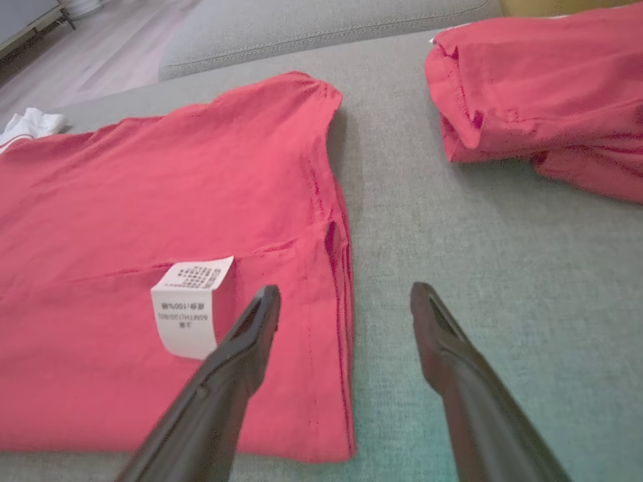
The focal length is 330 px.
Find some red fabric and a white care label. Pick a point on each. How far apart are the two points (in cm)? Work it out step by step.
Red fabric: pixel (585, 89), depth ≈ 14.9 cm
White care label: pixel (192, 293), depth ≈ 13.3 cm
Gap across the image ≈ 19.6 cm
Depth gap = 14.9 − 13.3 = 1.6 cm
Total distance = √(gap across the image² + depth gap²) = √(19.6² + 1.6²) = 19.7 cm
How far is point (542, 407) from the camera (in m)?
0.119
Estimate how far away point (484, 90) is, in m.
0.170
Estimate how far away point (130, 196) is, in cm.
21.1
